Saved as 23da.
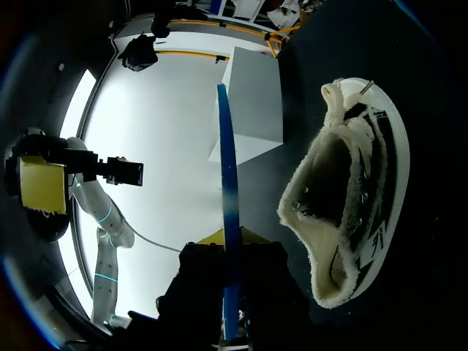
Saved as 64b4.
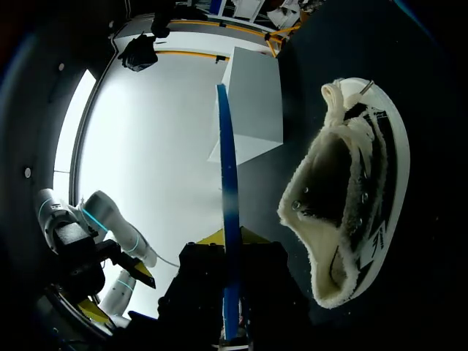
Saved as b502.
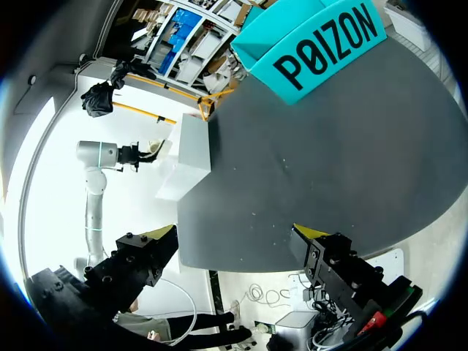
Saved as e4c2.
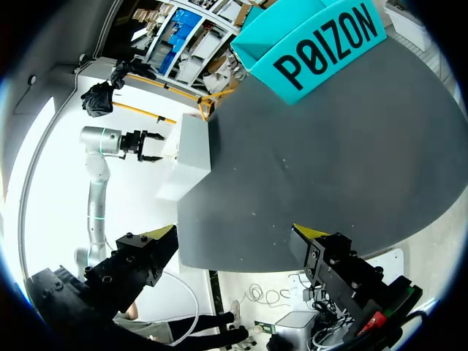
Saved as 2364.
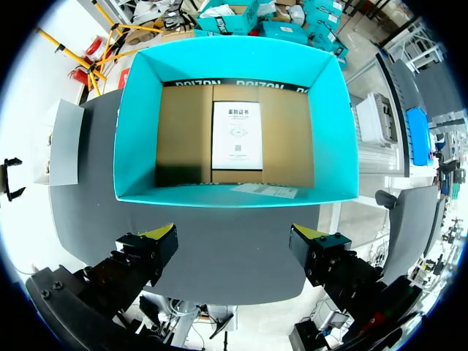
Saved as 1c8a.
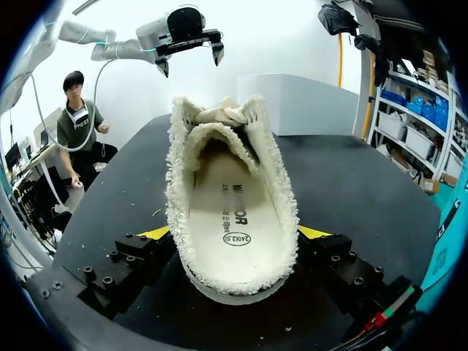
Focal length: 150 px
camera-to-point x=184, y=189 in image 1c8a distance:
0.09 m.
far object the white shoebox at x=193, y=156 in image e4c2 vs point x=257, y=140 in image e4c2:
The white shoebox at x=193, y=156 in image e4c2.
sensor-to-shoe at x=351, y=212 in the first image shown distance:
0.07 m.
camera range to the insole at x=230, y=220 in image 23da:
0.08 m.
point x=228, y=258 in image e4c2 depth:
0.42 m.
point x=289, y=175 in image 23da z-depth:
0.30 m.
